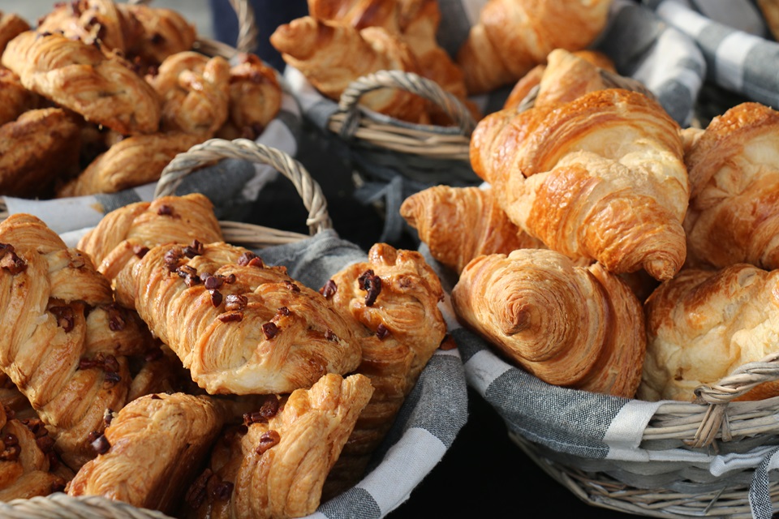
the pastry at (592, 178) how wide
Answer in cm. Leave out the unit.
8.1
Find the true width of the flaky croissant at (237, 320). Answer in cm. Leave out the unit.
5.9
